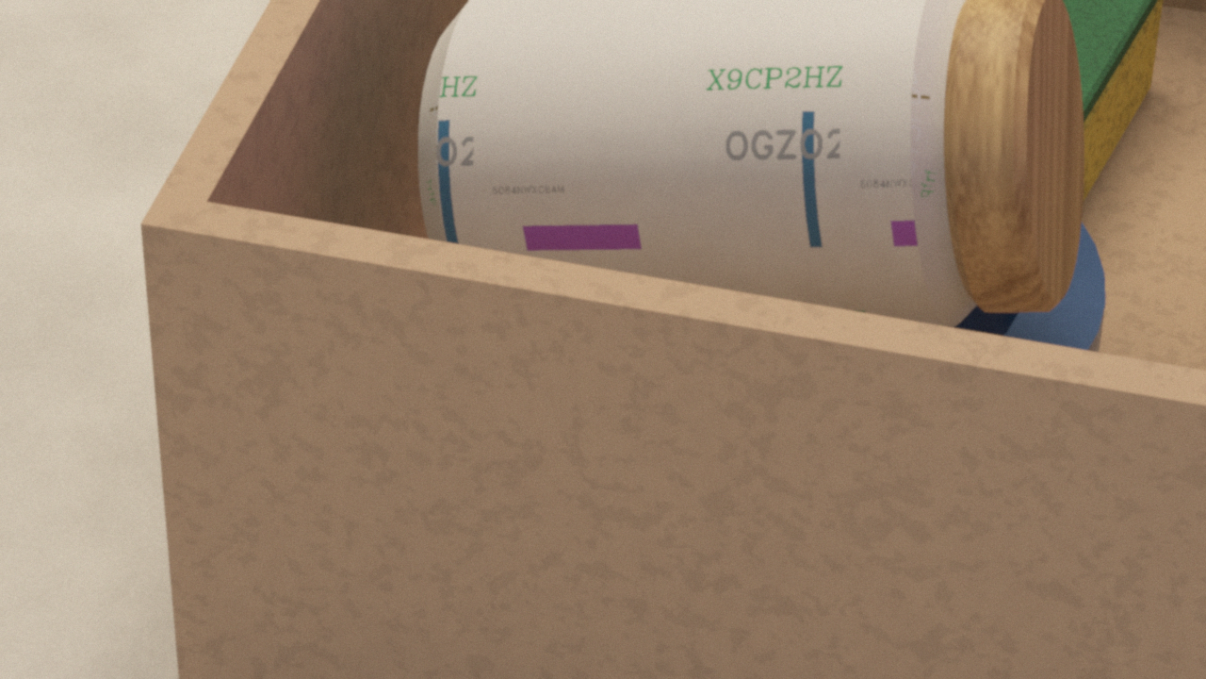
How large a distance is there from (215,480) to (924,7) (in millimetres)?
155

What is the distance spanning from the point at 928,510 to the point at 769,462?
0.028m

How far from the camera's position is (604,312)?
0.597 meters

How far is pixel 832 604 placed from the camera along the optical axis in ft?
2.051

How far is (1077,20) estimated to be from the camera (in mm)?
809

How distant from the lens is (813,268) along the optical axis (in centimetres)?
64.6

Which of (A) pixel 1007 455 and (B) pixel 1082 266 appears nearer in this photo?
(A) pixel 1007 455

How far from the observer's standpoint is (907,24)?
63.9 centimetres

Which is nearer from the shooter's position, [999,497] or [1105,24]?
[999,497]

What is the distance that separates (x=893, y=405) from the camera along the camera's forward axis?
59.4cm

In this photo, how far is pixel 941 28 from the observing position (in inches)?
25.24

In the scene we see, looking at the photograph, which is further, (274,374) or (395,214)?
(395,214)

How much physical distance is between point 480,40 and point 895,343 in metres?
0.119

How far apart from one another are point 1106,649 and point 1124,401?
0.056m

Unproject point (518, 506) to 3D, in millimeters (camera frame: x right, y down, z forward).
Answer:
(-15, 30, 629)

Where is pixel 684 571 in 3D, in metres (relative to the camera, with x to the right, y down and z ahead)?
(0.014, 0.041, 0.629)

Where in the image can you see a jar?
(768, 146)

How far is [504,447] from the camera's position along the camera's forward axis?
0.621m
